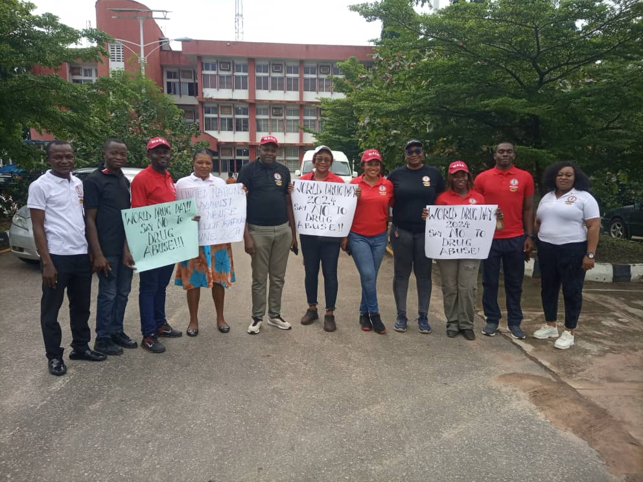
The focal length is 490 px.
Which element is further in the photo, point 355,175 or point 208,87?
point 208,87

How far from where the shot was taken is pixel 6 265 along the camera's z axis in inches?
331

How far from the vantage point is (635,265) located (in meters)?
8.09

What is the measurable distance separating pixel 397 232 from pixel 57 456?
3.60 metres

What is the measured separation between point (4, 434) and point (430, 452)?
2.68m

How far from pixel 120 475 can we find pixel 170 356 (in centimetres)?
183

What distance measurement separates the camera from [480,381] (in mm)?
4043

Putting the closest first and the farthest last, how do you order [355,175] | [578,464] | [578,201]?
1. [578,464]
2. [578,201]
3. [355,175]

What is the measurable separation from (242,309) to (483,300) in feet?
9.44

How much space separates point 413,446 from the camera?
9.99 ft

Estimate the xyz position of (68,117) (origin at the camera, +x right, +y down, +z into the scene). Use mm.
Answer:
(-4863, -2372, 9352)

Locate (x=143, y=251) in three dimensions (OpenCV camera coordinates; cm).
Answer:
(-164, 10, 448)

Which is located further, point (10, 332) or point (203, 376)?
point (10, 332)

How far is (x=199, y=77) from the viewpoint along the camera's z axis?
1508 inches

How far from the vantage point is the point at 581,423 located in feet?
11.0

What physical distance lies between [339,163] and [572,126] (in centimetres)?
972

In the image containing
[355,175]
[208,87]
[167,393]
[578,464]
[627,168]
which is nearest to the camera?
[578,464]

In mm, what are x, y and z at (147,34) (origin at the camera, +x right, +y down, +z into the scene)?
(-12828, -15217, 35875)

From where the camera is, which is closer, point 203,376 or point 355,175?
point 203,376

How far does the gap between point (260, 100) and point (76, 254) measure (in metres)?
37.3

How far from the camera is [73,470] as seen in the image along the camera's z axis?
273cm

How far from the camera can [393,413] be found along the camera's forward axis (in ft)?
11.4

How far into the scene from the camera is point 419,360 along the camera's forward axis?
4488 millimetres
